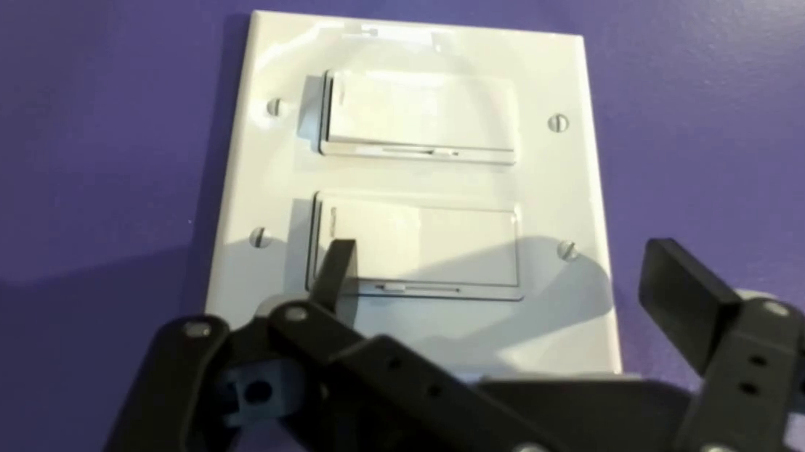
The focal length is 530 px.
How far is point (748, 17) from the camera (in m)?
0.219
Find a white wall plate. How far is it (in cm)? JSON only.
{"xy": [412, 124], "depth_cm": 18.1}
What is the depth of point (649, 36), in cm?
21.1
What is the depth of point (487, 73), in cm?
19.2
